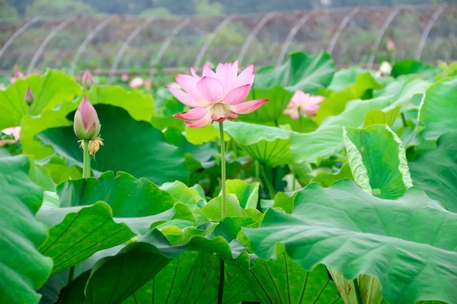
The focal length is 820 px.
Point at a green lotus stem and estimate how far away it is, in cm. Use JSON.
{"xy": [84, 176], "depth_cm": 196.4}
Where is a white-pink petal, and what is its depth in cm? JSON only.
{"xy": [187, 98], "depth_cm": 185.5}
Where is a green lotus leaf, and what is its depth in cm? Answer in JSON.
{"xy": [124, 147], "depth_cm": 253.1}
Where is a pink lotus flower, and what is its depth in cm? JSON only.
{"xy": [215, 95], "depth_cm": 181.4}
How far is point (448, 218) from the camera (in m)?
1.670
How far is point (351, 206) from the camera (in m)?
1.706
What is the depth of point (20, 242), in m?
1.416
